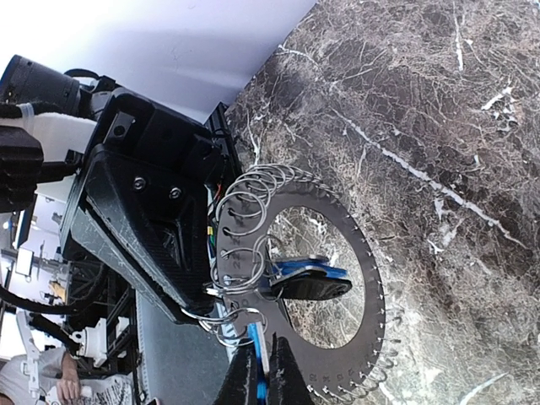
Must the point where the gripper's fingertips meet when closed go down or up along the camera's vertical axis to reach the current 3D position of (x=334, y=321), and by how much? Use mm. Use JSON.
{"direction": "down", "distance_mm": 67}

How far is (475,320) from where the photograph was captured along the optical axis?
0.170 metres

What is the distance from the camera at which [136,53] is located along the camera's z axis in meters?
0.509

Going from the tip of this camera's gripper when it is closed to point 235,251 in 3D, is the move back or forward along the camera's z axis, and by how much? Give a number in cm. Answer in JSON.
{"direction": "forward", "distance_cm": 2.8}

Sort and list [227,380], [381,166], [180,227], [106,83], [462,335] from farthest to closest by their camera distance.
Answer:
[381,166], [106,83], [462,335], [180,227], [227,380]

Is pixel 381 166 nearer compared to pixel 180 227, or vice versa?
pixel 180 227

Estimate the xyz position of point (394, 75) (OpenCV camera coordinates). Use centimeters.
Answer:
(15.6, -15.1, 29.5)

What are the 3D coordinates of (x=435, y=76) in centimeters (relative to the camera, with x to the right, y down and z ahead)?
(18.6, -13.6, 25.0)

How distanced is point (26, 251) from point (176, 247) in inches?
140.02

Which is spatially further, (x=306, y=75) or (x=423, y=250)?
(x=306, y=75)

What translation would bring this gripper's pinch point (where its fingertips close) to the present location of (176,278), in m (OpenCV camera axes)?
(-0.033, -0.024, 0.010)

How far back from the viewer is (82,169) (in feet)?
0.434

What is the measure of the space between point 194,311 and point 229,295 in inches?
0.59

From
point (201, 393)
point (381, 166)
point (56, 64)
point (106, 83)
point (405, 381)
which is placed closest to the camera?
point (405, 381)

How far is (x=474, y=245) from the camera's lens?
0.189 metres

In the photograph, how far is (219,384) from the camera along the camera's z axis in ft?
1.190

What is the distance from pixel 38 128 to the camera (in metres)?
0.109

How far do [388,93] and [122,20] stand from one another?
0.506 metres

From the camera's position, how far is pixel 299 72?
17.41 inches

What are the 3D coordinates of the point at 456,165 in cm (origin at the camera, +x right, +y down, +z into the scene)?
(17.4, -3.4, 21.8)

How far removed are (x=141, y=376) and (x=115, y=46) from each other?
29.66 inches

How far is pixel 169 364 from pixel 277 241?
0.353 meters

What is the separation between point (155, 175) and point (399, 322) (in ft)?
0.741

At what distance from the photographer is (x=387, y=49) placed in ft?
1.019

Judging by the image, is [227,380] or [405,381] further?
[405,381]

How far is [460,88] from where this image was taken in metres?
0.226

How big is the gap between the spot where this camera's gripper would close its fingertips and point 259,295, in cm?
2.4
